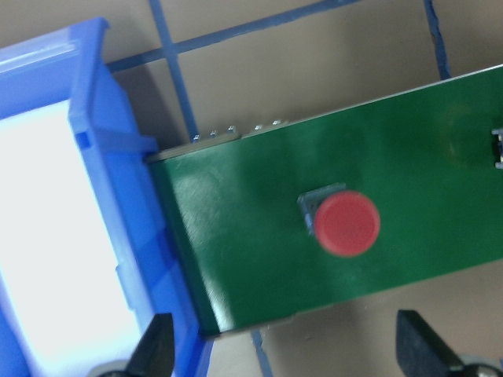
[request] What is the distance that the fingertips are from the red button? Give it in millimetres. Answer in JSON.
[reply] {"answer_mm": 98}
